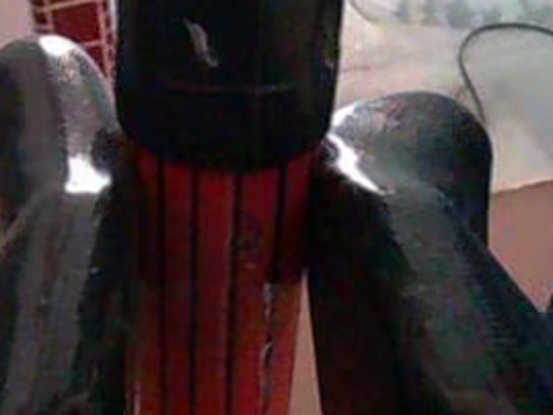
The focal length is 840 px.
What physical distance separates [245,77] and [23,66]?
0.04 meters

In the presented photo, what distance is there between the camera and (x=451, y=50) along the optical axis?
1.28 metres

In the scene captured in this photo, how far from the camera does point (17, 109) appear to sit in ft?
0.31

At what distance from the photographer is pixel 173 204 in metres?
0.09

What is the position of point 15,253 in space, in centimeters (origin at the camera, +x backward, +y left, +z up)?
(-7.1, 2.3, -0.4)

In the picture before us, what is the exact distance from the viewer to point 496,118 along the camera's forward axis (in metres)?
1.18

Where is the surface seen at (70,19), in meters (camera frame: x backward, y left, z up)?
(-0.704, 0.180, 0.164)

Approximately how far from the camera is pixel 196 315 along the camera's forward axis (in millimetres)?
95

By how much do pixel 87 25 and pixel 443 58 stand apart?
0.69 m

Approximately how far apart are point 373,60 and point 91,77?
1187 mm

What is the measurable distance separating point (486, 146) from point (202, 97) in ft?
0.14

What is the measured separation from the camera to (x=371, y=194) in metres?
0.08

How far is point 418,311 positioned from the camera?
6.8cm

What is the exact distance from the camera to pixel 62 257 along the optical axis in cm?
7.0

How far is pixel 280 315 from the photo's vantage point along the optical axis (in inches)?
3.93

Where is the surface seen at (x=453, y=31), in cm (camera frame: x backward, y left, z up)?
(-131.5, -26.9, 27.4)

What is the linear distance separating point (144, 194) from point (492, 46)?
50.23 inches

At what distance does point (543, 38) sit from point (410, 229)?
4.327 feet
